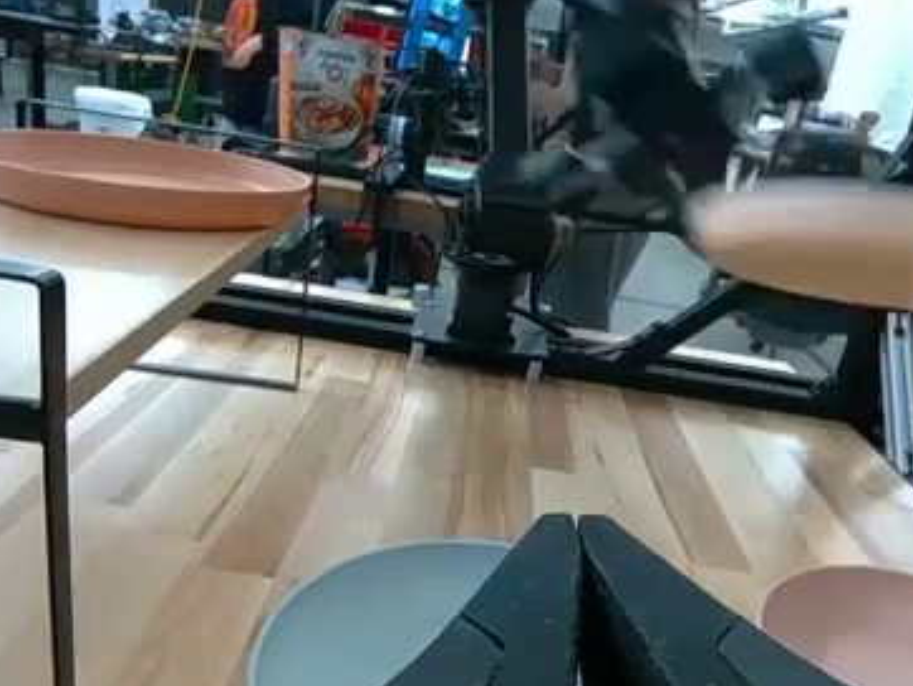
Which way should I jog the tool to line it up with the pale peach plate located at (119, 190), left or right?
left

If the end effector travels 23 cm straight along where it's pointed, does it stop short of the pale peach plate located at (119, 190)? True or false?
true

